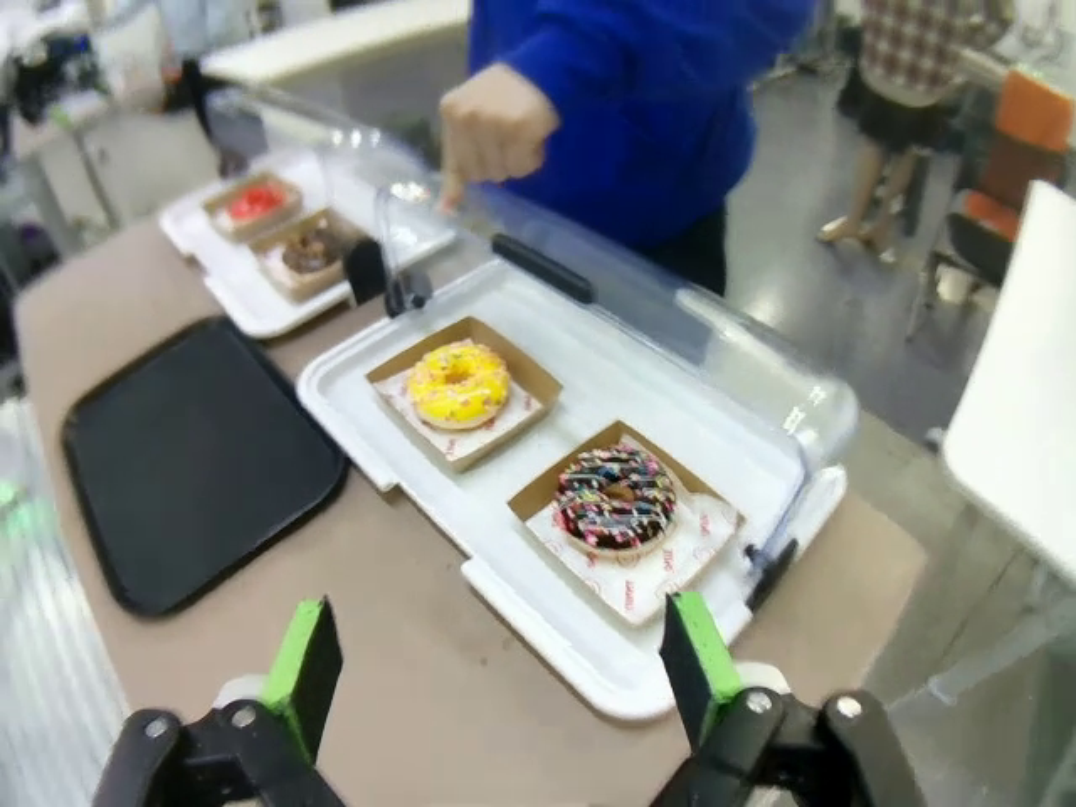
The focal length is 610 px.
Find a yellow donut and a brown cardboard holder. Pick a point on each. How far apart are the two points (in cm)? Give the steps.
Yellow donut: at (461, 382), depth ~ 54.3 cm
Brown cardboard holder: at (540, 385), depth ~ 55.9 cm
Offset across the image ~ 7.1 cm
Depth offset = 55.9 - 54.3 = 1.6 cm
Total distance = sqrt(offset across the image**2 + depth offset**2) = sqrt(7.1**2 + 1.6**2) = 7.3 cm
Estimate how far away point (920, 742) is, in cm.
101.2
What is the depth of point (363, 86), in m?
1.430
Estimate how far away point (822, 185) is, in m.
2.811
